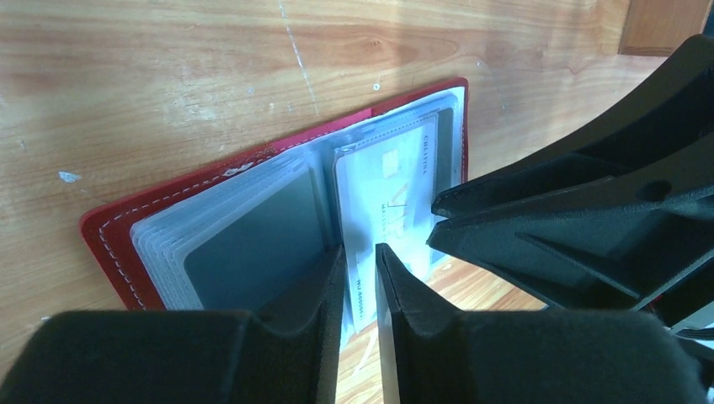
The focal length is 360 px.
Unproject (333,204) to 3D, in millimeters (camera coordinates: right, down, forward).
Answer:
(-12, 0, 141)

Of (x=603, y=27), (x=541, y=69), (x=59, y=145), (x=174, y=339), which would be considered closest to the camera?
(x=174, y=339)

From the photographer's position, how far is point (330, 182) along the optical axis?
0.453ft

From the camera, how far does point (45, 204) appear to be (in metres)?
0.089

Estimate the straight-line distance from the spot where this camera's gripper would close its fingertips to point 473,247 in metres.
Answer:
0.047

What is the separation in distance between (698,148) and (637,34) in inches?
9.40

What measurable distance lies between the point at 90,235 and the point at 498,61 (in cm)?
19.5

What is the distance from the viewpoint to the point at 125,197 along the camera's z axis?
0.099 m

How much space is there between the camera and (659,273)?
0.130 meters

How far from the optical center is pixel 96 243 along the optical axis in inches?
3.84

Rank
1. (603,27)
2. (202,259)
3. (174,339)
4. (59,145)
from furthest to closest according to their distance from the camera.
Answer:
(603,27)
(202,259)
(59,145)
(174,339)

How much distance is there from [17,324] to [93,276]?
1.9 centimetres

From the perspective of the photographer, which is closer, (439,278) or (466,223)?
(466,223)

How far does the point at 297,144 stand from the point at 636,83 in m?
0.389

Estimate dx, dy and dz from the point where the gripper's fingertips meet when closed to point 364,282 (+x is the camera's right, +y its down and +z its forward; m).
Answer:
(0.001, 0.016, 0.013)

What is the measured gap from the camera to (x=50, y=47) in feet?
0.263

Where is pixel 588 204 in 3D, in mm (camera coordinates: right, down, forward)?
(79, -1, 127)

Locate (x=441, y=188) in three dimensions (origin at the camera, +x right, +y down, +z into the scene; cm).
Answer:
(3.9, -0.9, 18.1)

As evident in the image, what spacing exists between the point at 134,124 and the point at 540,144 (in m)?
0.253

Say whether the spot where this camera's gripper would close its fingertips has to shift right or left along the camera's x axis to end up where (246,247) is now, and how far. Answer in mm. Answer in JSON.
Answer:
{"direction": "left", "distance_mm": 38}

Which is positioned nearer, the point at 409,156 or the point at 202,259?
the point at 202,259

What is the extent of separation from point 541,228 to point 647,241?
0.124 ft

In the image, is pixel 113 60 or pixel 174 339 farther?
pixel 113 60

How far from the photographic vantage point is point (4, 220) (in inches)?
3.34

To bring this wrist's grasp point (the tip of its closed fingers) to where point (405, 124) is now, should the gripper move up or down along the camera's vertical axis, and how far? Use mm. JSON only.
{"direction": "up", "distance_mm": 52}

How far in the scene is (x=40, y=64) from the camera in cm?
8.0

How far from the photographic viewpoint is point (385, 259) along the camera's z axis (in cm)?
12.1
